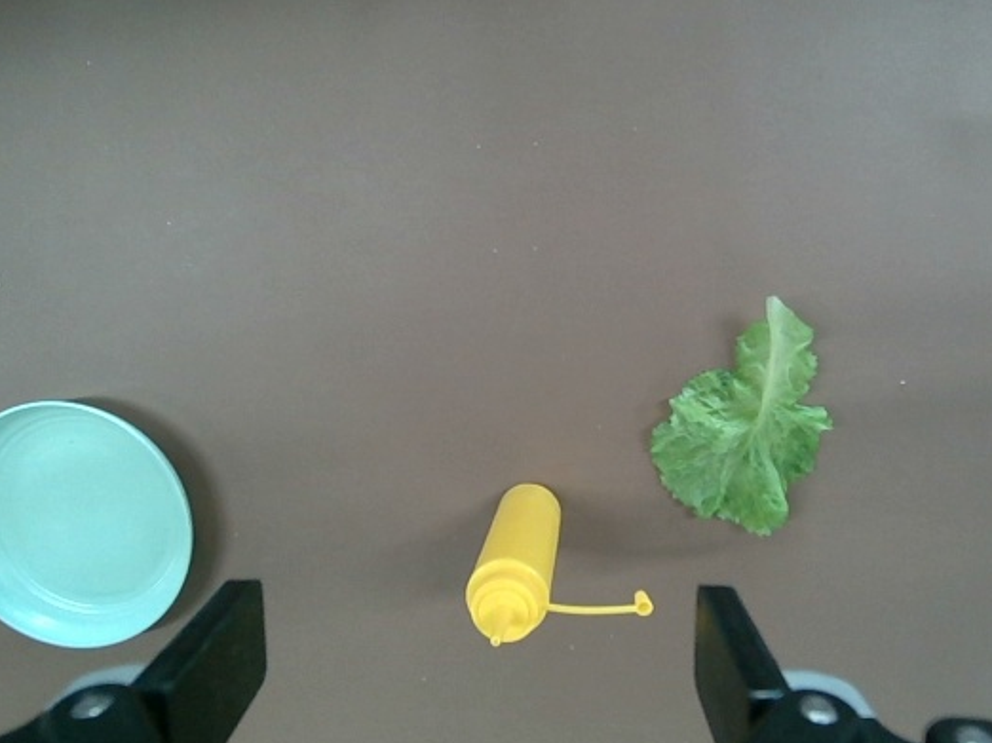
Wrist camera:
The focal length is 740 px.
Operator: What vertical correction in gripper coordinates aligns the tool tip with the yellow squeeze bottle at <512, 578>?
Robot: 10.5 centimeters down.
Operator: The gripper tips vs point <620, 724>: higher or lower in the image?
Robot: Higher.
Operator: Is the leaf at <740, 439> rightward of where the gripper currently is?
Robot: yep
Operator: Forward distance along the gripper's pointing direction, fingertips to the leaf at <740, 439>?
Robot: 35.0 centimeters forward.
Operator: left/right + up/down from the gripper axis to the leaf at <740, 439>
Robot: 15.9 centimeters right, then 5.6 centimeters down.
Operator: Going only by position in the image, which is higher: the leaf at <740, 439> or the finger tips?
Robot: The leaf at <740, 439>.
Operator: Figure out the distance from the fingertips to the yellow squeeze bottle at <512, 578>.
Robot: Approximately 25.8 centimeters.
